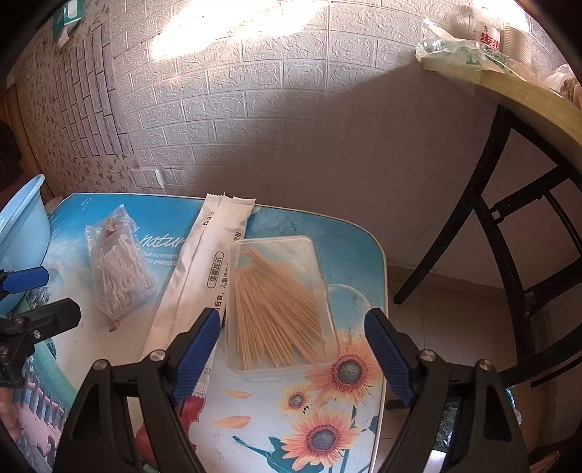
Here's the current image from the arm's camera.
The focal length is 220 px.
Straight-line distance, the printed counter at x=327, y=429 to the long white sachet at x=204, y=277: 13.6 cm.
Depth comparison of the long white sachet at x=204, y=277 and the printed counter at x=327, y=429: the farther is the long white sachet.
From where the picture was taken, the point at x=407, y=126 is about 40.2 cm away.
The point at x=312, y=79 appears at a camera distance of 38.3 cm.
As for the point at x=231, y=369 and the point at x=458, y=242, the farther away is the point at x=458, y=242.
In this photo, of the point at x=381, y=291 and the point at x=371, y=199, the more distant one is the point at x=371, y=199.
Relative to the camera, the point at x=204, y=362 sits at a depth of 8.8 cm.
